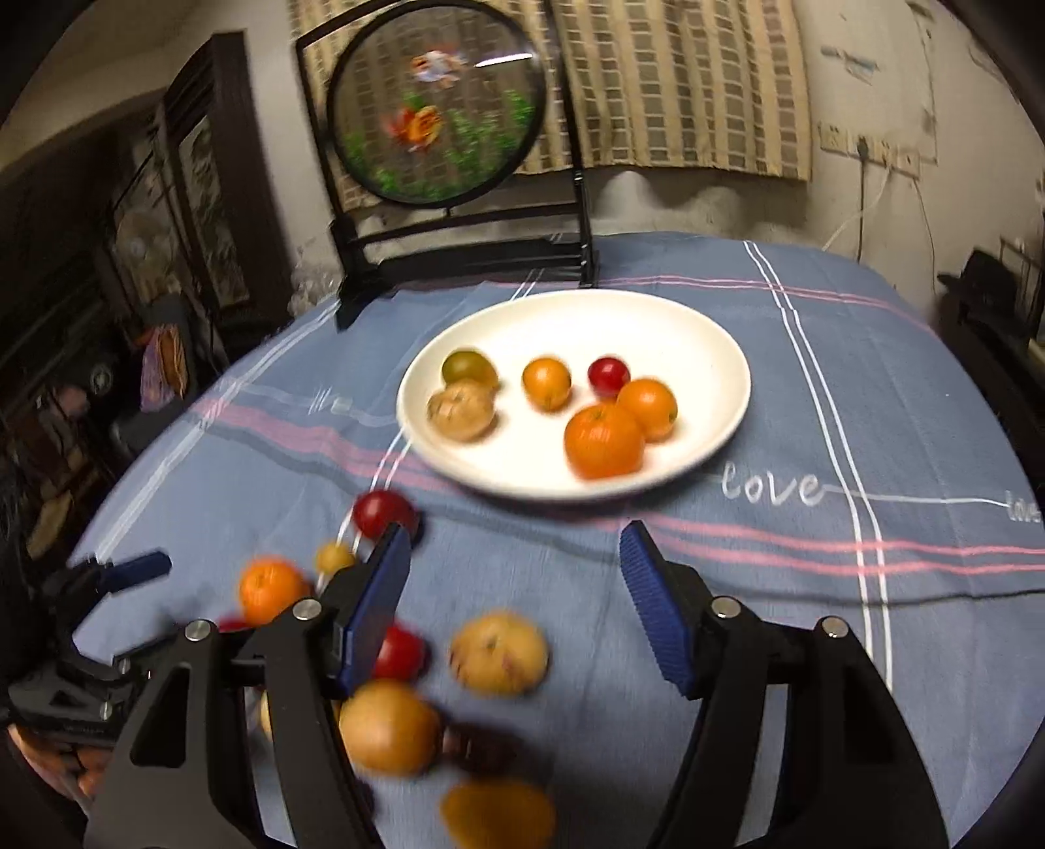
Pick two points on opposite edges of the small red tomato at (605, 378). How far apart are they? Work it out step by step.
Physical size ≈ 2.8 cm
Edge pixels: (594, 390), (622, 362)
Size in the image = sqrt((622 - 594)^2 + (390 - 362)^2) = 40 px
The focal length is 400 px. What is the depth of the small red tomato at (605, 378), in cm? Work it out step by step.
Distance from the camera = focal length * physical size / size in the image = 400 * 2.8 / 40 = 28.0 cm
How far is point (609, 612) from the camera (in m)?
0.172
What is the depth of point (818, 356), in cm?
27.1
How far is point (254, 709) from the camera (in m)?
0.144
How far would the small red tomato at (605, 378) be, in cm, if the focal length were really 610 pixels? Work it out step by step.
Distance from the camera = focal length * physical size / size in the image = 610 * 2.8 / 40 = 42.7 cm
